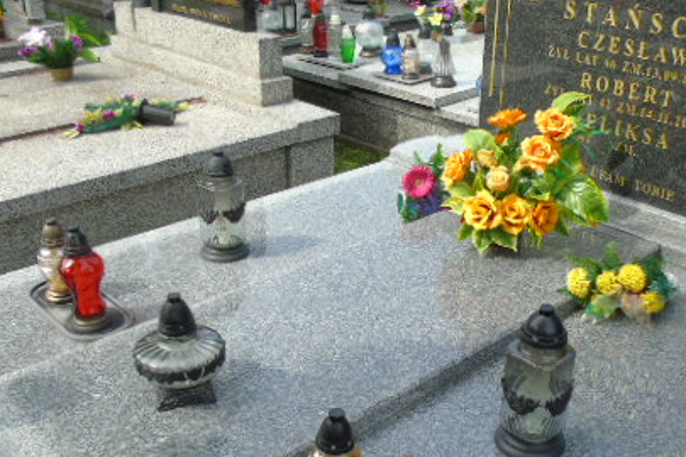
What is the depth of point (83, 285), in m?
1.993
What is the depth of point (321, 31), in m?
4.874
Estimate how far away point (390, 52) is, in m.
4.631
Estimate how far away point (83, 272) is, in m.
1.993
